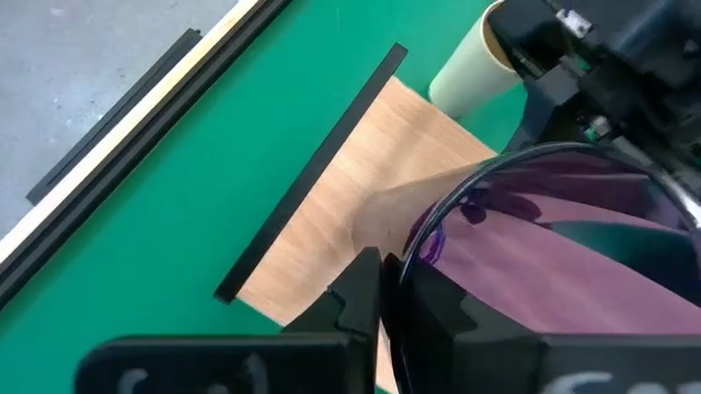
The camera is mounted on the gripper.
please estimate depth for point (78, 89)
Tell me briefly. Seen from the camera, point (78, 89) lies at a depth of 121.3 cm.
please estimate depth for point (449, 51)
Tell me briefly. Seen from the camera, point (449, 51) lies at a depth of 46.5 cm.
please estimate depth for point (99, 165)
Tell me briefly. Seen from the camera, point (99, 165) lies at a depth of 33.9 cm.
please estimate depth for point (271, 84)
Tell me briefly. Seen from the camera, point (271, 84) lies at a depth of 40.6 cm.
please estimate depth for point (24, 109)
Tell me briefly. Seen from the camera, point (24, 109) lies at a depth of 116.6 cm.
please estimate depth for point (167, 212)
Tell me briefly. Seen from the camera, point (167, 212) lies at a depth of 36.2 cm.
